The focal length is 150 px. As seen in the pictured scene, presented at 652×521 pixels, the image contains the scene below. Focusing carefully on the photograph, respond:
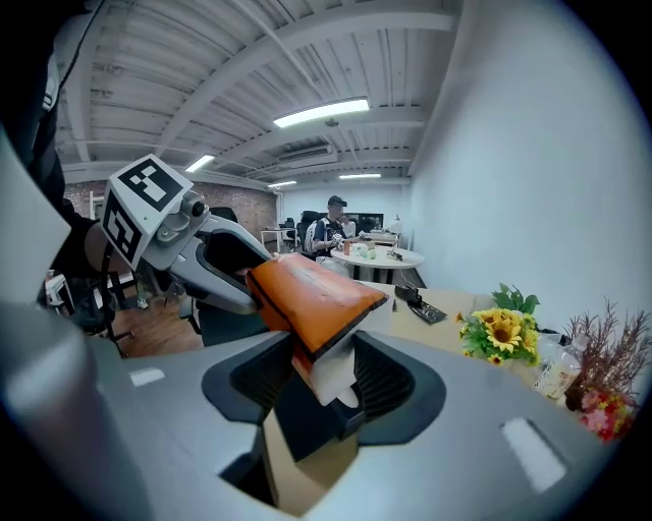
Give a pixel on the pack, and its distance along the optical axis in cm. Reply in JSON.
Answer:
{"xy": [310, 295], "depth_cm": 11.1}

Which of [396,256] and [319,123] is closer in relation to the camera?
[396,256]

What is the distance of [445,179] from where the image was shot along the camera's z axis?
1582 millimetres

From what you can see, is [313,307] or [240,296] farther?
[240,296]

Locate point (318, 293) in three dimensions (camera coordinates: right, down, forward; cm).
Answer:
(-0.5, 2.9, 11.4)

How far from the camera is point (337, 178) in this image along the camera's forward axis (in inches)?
187.50

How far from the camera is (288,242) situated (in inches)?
221.87

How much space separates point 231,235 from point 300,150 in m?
4.366

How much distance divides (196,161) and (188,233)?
366.1 cm

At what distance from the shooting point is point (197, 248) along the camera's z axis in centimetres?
13.0

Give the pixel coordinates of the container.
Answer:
[306, 417]

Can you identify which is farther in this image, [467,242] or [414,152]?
[414,152]

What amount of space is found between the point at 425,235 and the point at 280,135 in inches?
136.01

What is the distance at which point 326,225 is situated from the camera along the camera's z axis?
197.1cm

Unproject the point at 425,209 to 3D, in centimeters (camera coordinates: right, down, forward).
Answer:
(197.8, -93.2, 264.0)

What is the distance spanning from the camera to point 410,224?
4213 millimetres

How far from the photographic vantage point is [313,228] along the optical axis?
6.789ft

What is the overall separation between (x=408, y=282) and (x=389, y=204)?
3.008m

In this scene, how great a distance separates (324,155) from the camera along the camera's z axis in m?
3.322
